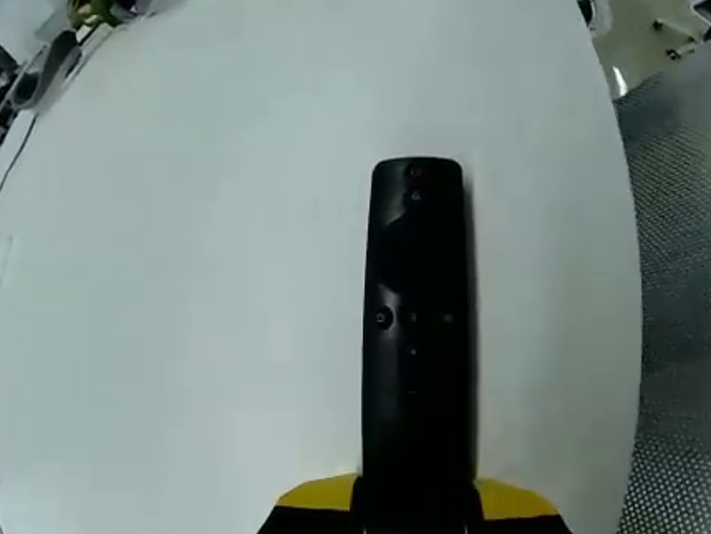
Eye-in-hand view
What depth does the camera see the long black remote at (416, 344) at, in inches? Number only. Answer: 4.3
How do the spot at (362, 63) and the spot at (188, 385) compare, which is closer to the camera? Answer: spot at (188, 385)
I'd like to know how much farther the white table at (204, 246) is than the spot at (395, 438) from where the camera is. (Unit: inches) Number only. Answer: 2.6
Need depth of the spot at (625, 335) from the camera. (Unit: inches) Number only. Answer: 4.4
